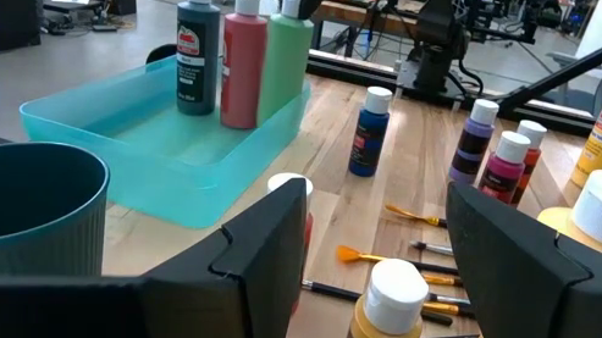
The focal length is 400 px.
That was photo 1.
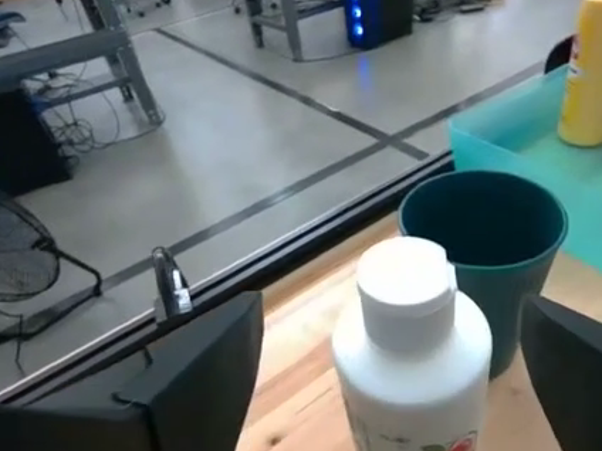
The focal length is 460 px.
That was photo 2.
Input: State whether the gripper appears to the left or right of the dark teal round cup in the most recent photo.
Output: Left.
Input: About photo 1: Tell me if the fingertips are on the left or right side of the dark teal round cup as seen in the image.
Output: Right.
